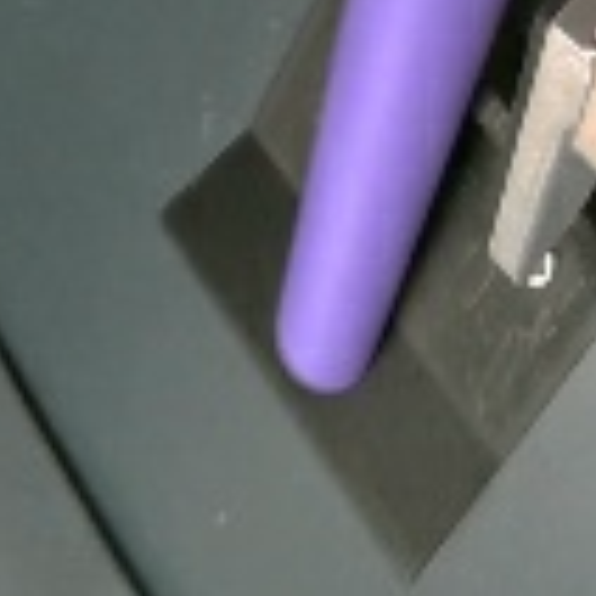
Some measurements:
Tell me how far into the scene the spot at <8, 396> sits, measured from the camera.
Approximately 39.2 cm

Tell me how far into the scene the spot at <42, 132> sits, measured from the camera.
Approximately 37.1 cm

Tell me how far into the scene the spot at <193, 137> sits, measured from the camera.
Approximately 32.9 cm

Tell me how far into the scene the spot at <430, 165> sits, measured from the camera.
Approximately 20.3 cm

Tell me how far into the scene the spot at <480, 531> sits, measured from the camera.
Approximately 29.4 cm

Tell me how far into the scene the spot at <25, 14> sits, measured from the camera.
Approximately 36.6 cm

